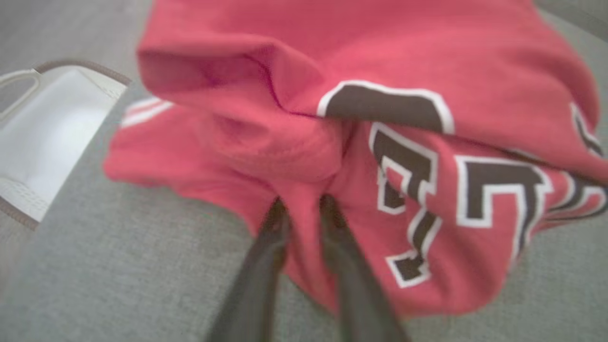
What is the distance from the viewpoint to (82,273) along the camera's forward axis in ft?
0.322

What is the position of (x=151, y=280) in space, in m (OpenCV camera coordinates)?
(-0.065, 0.042, 0.097)

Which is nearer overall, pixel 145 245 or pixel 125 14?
pixel 145 245

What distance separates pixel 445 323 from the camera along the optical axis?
3.85 inches

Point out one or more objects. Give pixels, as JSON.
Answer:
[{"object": "garment", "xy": [285, 143]}]

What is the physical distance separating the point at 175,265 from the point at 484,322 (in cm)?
13.8

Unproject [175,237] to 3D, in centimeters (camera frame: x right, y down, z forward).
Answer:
(-5.7, 2.5, 10.2)

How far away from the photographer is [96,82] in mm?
378

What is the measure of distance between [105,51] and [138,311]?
720 millimetres

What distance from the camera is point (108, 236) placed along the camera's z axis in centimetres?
10.3

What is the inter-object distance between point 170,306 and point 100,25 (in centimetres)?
80.7

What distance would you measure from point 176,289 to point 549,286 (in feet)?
0.572

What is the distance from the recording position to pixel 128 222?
0.105 m

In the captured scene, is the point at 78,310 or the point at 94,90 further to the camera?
the point at 94,90

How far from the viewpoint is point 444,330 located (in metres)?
0.097

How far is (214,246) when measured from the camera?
10.2cm

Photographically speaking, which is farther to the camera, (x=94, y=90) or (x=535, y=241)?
(x=94, y=90)

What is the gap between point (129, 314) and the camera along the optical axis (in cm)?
9.3
